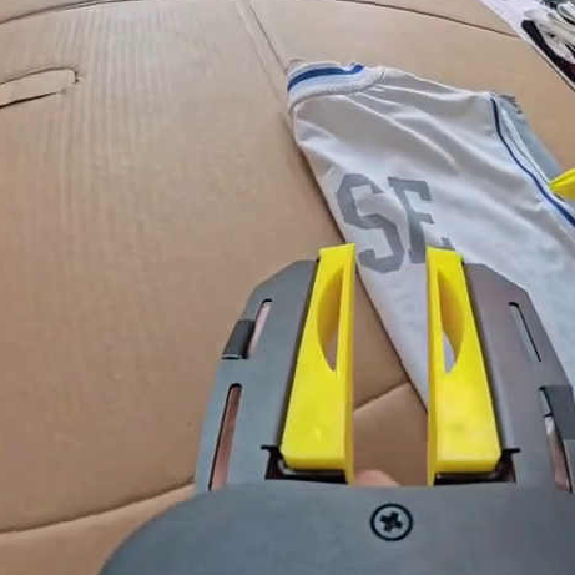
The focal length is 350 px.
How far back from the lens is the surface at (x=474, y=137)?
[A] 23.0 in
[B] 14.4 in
B
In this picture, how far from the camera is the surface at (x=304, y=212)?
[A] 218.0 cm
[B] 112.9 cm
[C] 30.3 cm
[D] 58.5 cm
C
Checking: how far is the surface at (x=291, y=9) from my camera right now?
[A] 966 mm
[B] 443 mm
B
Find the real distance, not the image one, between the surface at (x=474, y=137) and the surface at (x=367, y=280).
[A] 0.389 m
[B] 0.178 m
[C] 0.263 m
C
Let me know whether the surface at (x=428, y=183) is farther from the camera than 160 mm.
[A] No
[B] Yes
B
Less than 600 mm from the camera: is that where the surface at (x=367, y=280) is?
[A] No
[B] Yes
B
